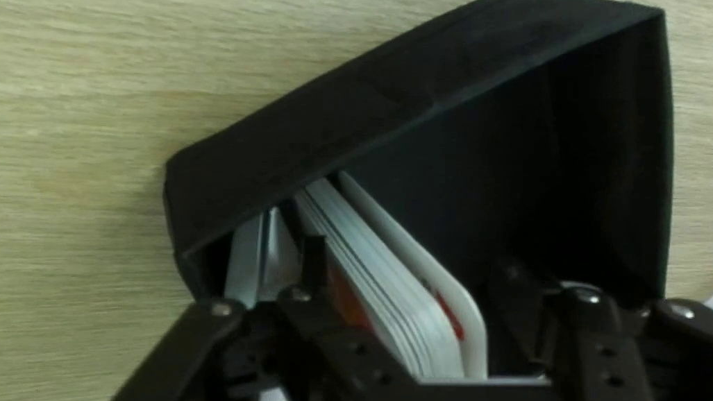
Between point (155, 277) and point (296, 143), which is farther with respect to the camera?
point (155, 277)

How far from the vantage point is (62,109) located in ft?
0.546

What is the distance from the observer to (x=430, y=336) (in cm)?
13.7

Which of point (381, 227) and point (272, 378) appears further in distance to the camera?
point (381, 227)

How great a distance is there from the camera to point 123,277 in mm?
202

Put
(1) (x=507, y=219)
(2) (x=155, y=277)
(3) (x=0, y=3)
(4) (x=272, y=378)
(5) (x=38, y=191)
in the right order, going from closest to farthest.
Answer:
(4) (x=272, y=378), (3) (x=0, y=3), (5) (x=38, y=191), (2) (x=155, y=277), (1) (x=507, y=219)

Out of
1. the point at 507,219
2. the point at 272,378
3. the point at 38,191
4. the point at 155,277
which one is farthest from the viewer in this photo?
the point at 507,219

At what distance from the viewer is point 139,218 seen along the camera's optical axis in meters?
0.193

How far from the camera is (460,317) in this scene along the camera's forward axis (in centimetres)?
14.4

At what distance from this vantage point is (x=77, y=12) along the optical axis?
6.14 inches

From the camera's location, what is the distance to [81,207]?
0.183 m

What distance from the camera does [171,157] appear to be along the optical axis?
0.187 metres

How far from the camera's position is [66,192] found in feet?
0.587

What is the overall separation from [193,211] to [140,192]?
0.050m

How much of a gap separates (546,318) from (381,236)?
2.22 inches

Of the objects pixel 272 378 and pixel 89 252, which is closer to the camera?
pixel 272 378

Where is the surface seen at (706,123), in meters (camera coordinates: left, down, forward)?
(-0.185, -0.041, 0.285)

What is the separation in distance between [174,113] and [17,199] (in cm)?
6.3

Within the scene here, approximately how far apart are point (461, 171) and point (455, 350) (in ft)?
0.371

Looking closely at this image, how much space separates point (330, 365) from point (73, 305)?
0.504ft

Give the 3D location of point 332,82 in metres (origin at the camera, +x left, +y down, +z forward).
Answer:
(0.009, -0.043, 0.185)

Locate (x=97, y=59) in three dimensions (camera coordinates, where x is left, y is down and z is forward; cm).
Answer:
(8.6, -4.7, 16.4)

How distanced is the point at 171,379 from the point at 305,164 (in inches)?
2.86
